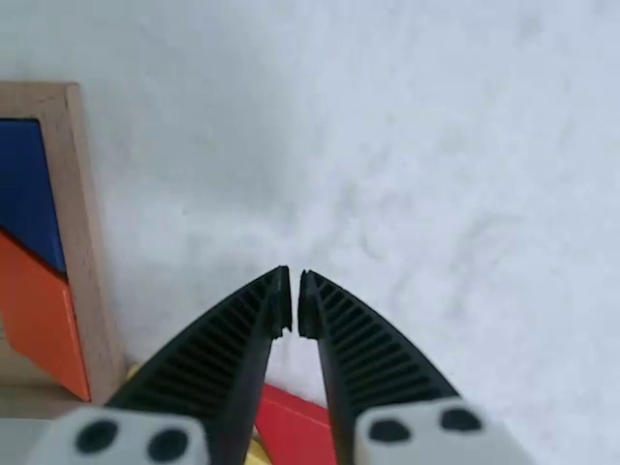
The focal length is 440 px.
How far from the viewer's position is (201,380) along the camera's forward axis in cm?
9.0

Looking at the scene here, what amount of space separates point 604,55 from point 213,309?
13.3 centimetres

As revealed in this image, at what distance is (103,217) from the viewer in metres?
0.149

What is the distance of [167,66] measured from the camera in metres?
0.133

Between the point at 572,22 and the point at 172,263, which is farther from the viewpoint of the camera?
the point at 172,263

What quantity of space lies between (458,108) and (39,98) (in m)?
0.125

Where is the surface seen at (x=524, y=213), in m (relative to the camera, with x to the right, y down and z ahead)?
(0.067, -0.006, 0.144)

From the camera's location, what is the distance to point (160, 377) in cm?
9.0

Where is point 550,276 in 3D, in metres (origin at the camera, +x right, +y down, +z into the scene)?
(0.079, 0.015, 0.150)

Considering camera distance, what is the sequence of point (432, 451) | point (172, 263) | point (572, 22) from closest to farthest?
point (432, 451), point (572, 22), point (172, 263)

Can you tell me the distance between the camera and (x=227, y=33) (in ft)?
0.425

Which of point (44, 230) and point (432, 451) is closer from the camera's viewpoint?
point (432, 451)

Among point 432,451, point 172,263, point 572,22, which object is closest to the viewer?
point 432,451

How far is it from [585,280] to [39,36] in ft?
0.630

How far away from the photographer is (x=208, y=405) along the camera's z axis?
0.276ft

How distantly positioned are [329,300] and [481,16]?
9.2 cm

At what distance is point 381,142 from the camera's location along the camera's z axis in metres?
0.138

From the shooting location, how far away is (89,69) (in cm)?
13.4

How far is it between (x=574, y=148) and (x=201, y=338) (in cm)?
12.3

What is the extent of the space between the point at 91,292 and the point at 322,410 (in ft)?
0.310

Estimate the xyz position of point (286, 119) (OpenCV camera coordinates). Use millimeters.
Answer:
(-11, -35, 137)

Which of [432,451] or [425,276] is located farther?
[425,276]

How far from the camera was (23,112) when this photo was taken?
5.07 inches
